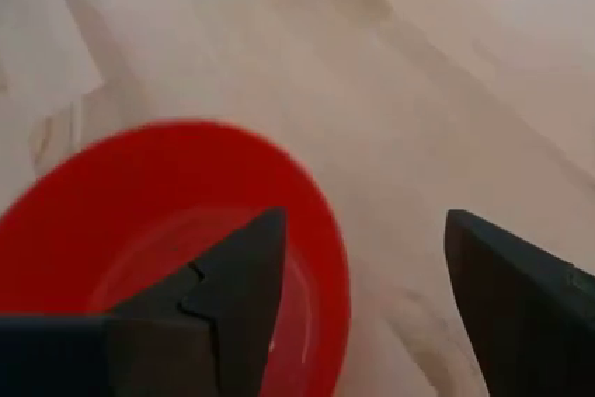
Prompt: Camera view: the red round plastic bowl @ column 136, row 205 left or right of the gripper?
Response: Left.

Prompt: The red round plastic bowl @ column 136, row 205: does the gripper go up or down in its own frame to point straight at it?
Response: Down.

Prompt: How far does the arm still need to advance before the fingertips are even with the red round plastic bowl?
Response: 56 mm.

